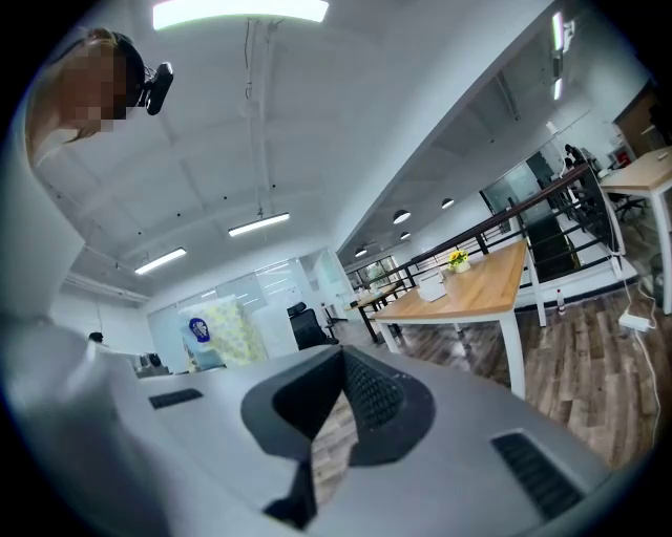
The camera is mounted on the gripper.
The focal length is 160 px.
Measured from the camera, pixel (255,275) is 368.7 cm away.
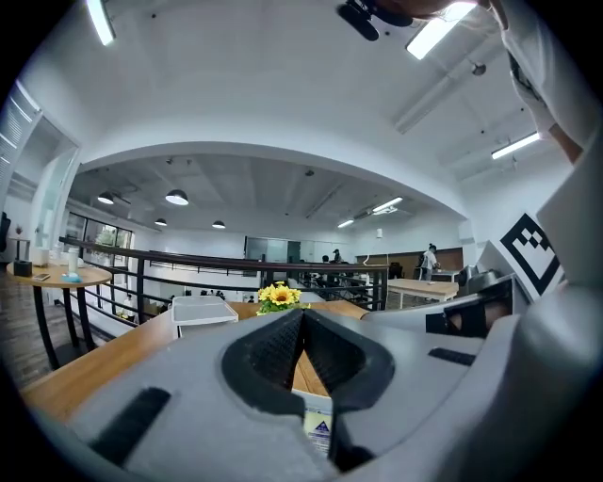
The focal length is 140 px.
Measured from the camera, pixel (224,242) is 626.5 cm away.
